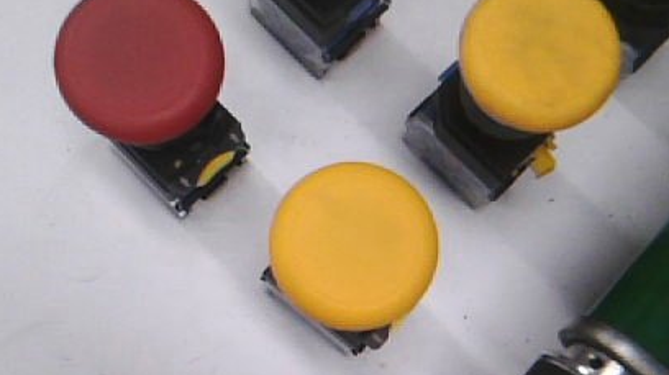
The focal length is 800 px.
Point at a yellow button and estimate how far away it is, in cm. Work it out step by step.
Position in the image: (351, 233)
Edge pixels: (269, 246), (436, 246)
Size in the image = 436 − 269 = 167 px
True size ≈ 3.8 cm
Depth = focal length × true size / size in the image = 800 × 3.8 / 167 = 18.2 cm
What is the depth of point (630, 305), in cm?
18.8
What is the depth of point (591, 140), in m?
0.264
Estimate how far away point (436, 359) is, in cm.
25.2
